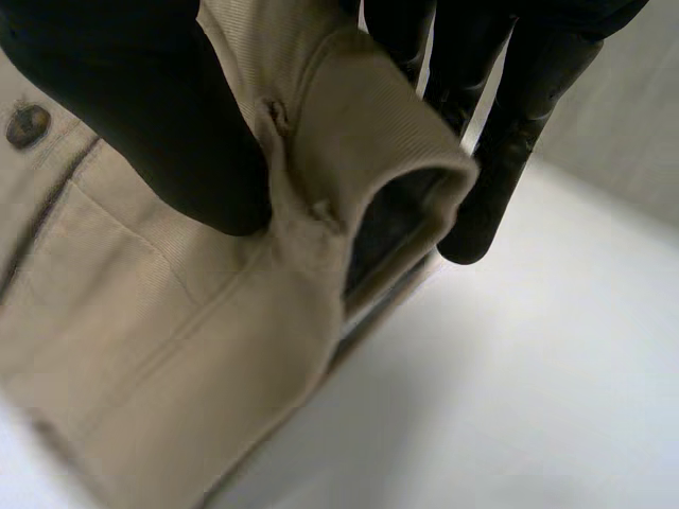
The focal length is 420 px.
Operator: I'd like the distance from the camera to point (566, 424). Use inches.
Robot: Point (566, 424) sits about 7.8 in away.
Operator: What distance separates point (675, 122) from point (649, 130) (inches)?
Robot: 1.0 in
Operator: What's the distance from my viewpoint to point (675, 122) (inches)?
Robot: The depth is 20.6 in.
